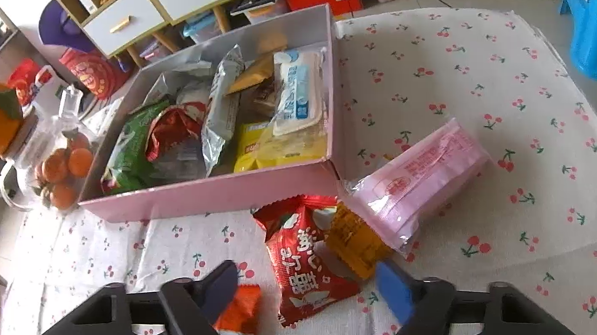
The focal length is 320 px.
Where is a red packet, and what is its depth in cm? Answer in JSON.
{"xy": [308, 287], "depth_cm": 16.3}
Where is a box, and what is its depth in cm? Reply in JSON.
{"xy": [248, 190], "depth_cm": 20.6}
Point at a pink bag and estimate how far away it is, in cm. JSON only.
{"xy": [404, 192], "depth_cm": 15.8}
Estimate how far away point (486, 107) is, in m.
0.206
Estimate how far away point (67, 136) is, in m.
0.340
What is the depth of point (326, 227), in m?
0.172
